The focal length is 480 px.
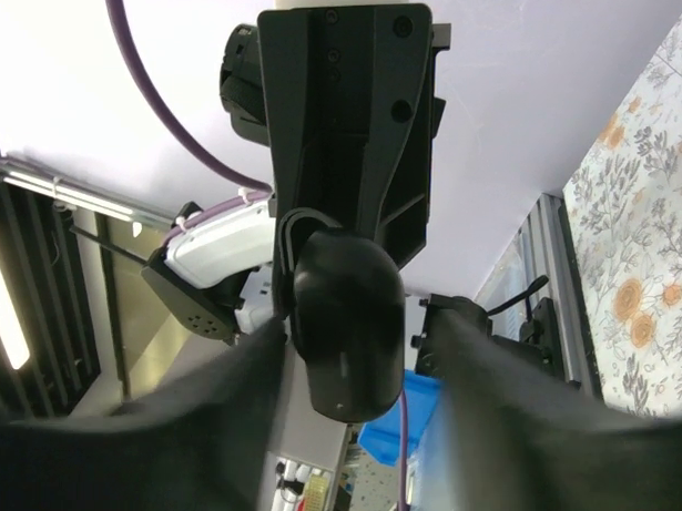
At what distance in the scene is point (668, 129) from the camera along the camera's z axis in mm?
433

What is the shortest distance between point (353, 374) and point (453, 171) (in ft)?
2.037

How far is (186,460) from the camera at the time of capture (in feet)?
0.204

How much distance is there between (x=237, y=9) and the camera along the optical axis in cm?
63.2

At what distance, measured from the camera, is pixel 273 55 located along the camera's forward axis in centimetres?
18.8

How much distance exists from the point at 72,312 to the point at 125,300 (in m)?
0.356

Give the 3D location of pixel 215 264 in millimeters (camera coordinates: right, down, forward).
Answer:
(-116, 8, 450)

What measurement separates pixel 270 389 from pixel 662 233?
406 millimetres

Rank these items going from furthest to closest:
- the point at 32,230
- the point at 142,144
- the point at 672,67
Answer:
the point at 32,230 > the point at 142,144 > the point at 672,67

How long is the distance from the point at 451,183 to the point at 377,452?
0.550 metres

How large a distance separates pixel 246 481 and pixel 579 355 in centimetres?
45.7

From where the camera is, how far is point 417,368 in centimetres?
49.0

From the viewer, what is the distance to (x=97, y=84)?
0.764 m

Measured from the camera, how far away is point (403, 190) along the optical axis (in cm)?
20.8

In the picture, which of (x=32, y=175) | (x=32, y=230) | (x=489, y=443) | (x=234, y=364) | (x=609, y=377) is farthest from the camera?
(x=32, y=230)

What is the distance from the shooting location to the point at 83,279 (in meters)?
3.552

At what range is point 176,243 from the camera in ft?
1.522

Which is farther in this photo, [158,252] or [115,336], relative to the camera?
[115,336]

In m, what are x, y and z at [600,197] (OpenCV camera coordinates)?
(0.290, -0.064, 0.520)

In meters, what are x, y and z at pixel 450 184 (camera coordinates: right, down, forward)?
(0.169, -0.109, 0.730)

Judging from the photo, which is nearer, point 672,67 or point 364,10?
point 364,10

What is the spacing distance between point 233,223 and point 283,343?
11.73 inches

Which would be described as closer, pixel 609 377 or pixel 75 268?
pixel 609 377
